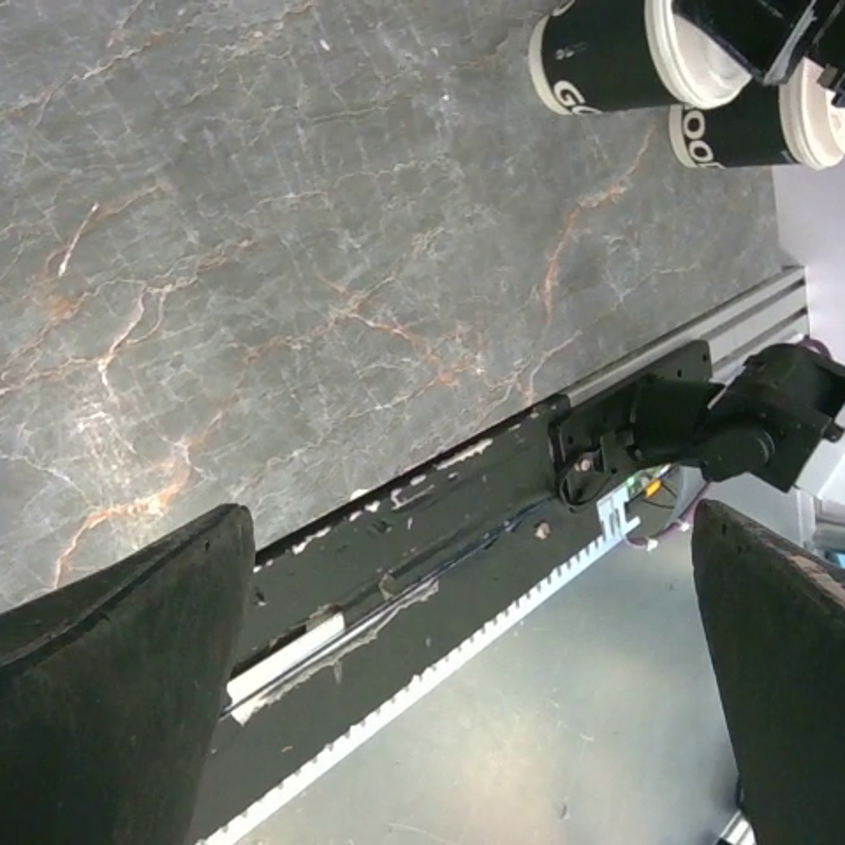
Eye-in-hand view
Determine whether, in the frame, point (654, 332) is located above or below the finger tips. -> Above
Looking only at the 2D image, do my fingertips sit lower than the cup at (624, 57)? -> Yes
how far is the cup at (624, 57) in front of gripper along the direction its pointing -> 34.1 cm
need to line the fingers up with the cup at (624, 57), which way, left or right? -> Right
